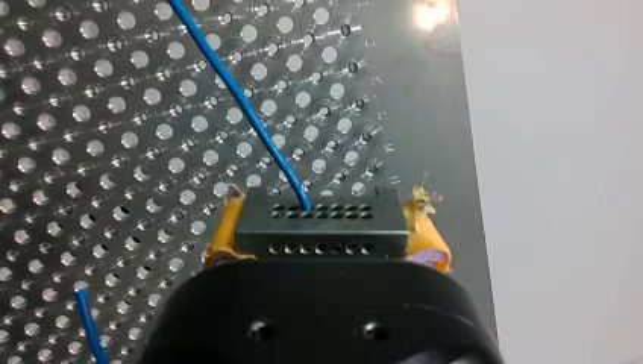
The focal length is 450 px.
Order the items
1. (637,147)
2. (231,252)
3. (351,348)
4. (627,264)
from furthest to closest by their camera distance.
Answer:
1. (627,264)
2. (637,147)
3. (231,252)
4. (351,348)

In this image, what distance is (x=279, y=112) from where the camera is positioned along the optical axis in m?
0.258

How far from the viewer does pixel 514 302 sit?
0.314m

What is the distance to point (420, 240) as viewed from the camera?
11.9cm

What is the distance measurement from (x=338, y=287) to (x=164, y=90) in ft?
0.669

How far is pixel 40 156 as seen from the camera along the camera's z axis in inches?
10.06

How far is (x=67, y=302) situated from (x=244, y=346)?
263mm

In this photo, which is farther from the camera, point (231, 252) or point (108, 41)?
point (108, 41)

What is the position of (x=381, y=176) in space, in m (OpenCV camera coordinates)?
(0.037, -0.006, 0.273)

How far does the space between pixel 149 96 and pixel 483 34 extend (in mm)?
189

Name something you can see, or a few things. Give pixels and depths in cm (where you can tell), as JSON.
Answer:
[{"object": "black connector", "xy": [319, 223], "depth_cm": 11.8}, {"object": "blue cable", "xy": [244, 99]}]

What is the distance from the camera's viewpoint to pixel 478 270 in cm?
29.7

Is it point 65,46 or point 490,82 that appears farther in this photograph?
point 490,82

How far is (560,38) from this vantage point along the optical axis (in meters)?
0.263

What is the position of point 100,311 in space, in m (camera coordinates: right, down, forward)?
(-0.138, 0.078, 0.286)

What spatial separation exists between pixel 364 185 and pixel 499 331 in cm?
14.9

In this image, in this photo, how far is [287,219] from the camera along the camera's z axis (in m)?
0.120

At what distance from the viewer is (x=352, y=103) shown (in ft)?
0.850
